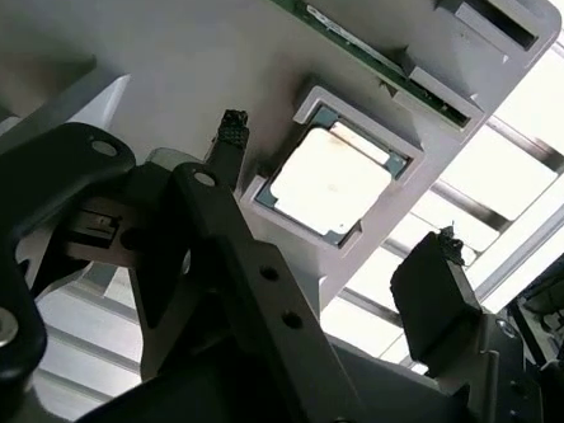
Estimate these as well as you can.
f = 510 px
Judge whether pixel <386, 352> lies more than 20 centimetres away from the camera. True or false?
True

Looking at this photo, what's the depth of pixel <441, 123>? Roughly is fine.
Around 22 centimetres

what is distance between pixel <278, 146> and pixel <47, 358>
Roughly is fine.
Around 21 centimetres

